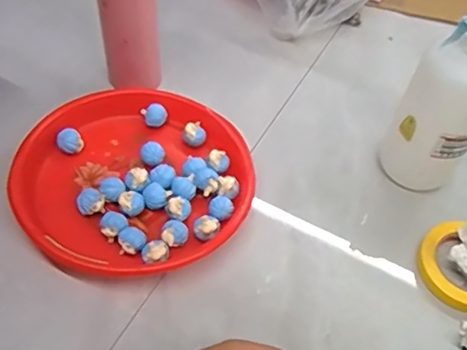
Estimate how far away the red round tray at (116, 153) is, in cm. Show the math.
Endpoints: (7, 182), (256, 182)
True size ≈ 28.0 cm
Size in the image = 256 − 7 = 249 px
Focal length ≈ 510 px
Depth = focal length × true size ÷ size in the image = 510 × 28.0 ÷ 249 = 57.3 cm
